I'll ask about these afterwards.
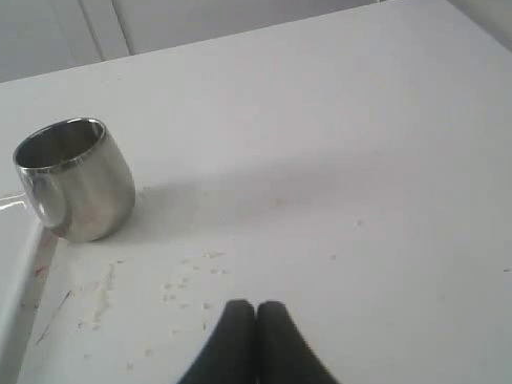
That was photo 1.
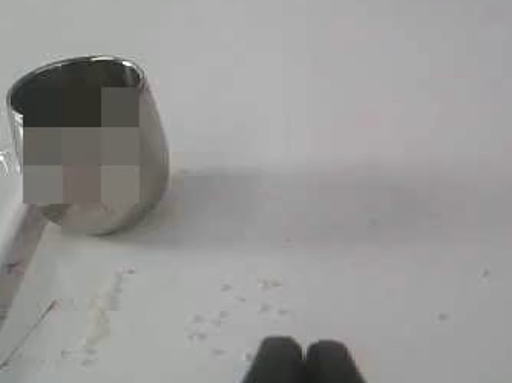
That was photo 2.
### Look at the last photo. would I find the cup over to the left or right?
left

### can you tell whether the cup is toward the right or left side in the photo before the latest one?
left

